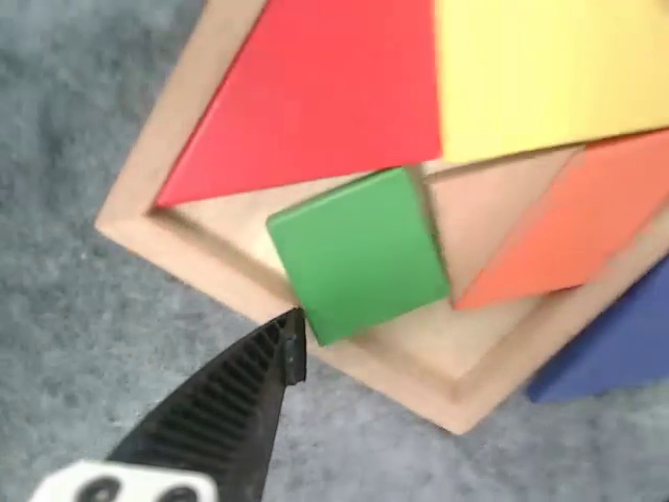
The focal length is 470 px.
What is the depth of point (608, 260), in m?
0.124
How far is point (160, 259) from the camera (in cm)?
12.3
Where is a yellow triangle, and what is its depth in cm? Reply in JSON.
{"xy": [533, 73], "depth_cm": 10.7}
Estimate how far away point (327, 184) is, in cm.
12.0
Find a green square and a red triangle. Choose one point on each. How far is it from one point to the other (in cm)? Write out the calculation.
Green square: pixel (360, 257), depth ≈ 12.3 cm
Red triangle: pixel (313, 94), depth ≈ 10.6 cm
Gap across the image ≈ 3.8 cm
Depth gap = 12.3 - 10.6 = 1.7 cm
Distance = √(gap across the image² + depth gap²) = √(3.8² + 1.7²) = 4.2 cm
